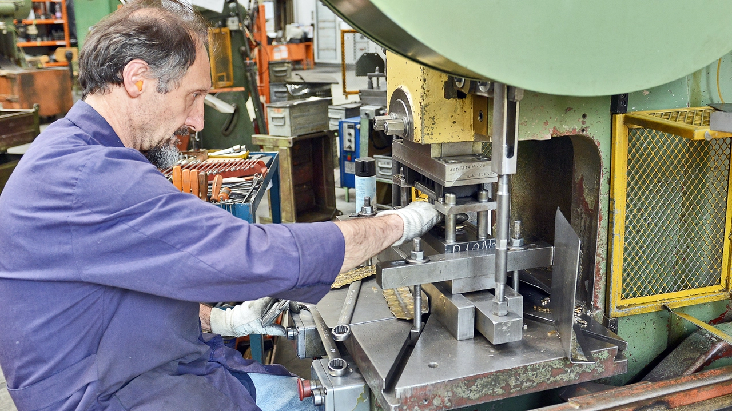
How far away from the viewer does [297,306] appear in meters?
1.27

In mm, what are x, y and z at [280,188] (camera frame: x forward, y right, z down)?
(3461, -499, -100)

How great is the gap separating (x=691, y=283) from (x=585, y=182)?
0.32 m

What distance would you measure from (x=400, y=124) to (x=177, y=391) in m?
0.62

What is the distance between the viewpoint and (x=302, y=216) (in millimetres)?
3840

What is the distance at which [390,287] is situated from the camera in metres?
0.99

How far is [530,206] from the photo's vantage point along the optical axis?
4.81 feet

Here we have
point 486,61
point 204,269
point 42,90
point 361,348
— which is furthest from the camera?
point 42,90

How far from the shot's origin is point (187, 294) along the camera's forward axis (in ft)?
2.92

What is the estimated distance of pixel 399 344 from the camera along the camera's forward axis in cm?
103

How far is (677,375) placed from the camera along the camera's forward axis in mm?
1176

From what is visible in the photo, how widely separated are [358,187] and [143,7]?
61 cm

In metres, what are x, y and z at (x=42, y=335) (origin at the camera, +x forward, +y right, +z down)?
(0.94, -0.52, 0.21)

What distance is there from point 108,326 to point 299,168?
9.55 ft

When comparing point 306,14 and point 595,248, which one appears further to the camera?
point 306,14

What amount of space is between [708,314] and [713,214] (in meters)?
0.22

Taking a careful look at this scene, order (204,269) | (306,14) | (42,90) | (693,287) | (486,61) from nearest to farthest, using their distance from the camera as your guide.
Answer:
(486,61) < (204,269) < (693,287) < (42,90) < (306,14)

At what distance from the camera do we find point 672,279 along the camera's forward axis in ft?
4.01

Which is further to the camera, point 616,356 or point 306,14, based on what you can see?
point 306,14

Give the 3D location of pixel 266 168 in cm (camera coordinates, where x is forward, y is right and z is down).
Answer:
(254, -43, -16)

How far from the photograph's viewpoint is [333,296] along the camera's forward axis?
4.32 feet

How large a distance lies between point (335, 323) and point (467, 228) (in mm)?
327

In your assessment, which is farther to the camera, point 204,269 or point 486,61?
point 204,269
